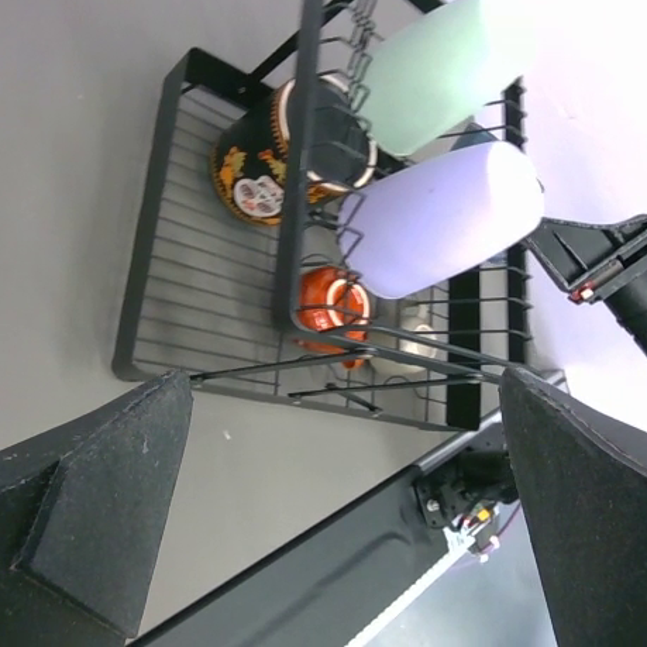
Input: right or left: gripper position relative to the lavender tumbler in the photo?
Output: left
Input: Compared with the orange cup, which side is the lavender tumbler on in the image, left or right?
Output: right
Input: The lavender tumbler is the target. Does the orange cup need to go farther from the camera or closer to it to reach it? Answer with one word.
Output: closer
